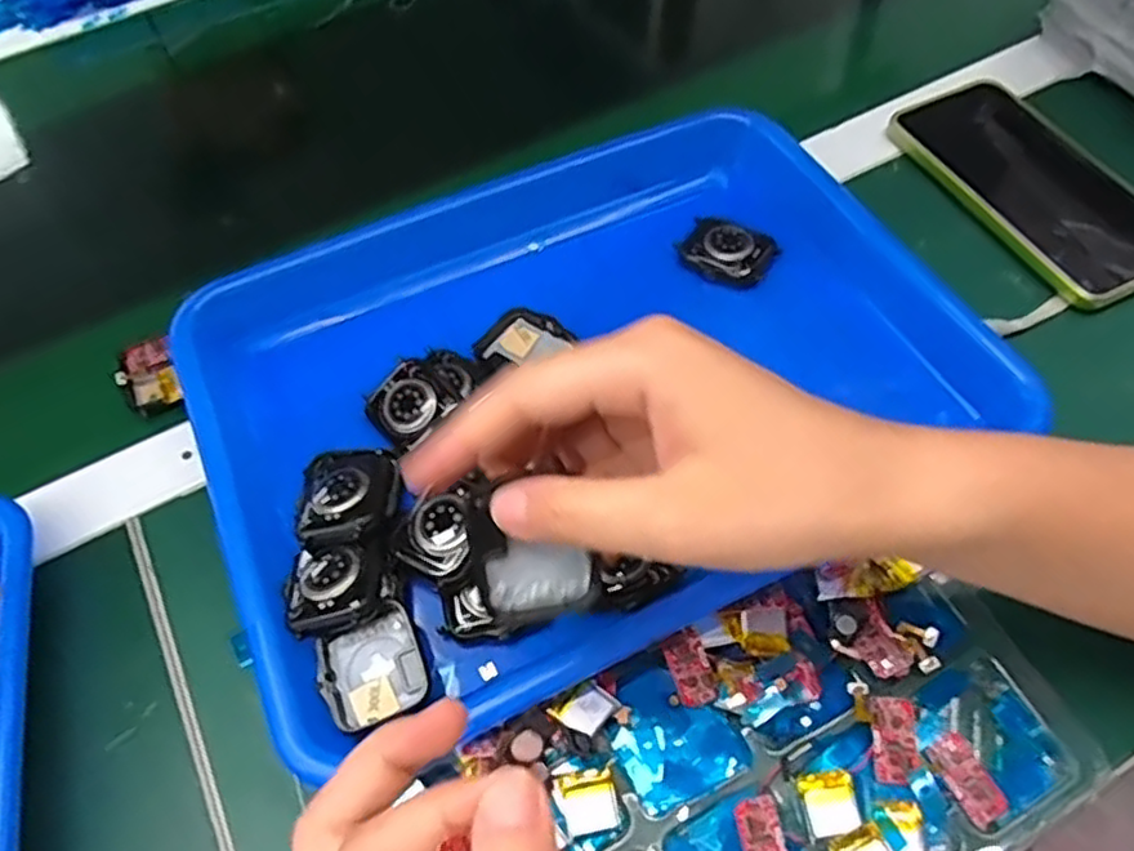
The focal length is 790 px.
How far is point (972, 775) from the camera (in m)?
0.282
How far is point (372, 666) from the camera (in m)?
0.284
